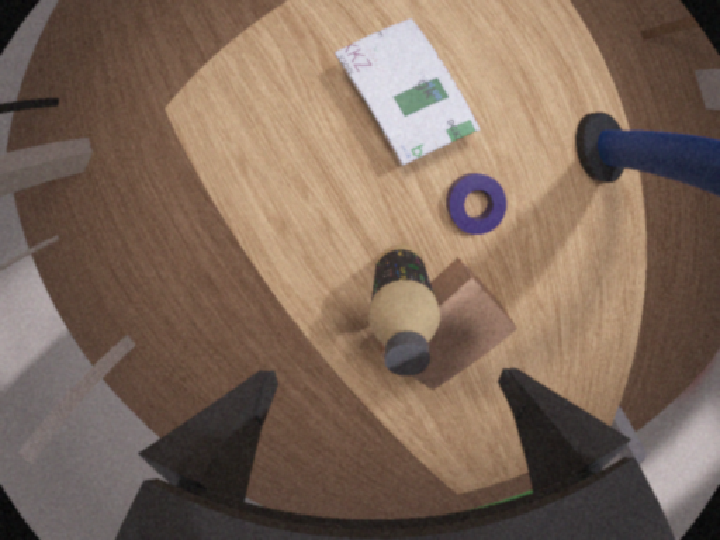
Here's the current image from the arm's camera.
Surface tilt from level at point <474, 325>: 0 deg
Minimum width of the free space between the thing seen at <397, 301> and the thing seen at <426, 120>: 88 mm
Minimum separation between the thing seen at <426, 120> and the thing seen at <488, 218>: 38 mm
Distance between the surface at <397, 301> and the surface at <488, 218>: 144 mm
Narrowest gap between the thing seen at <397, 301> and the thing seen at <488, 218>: 52 mm
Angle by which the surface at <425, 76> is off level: 0 deg
